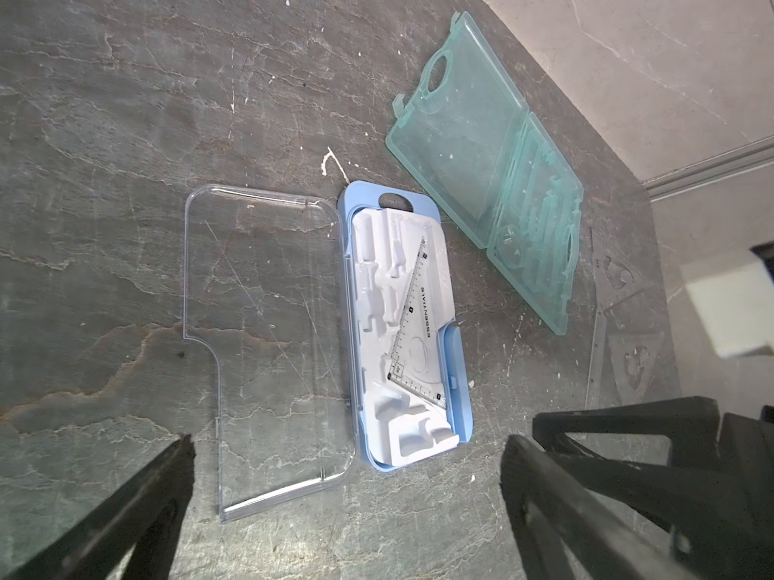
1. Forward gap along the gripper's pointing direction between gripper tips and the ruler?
13.3 cm
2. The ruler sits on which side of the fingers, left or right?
Right
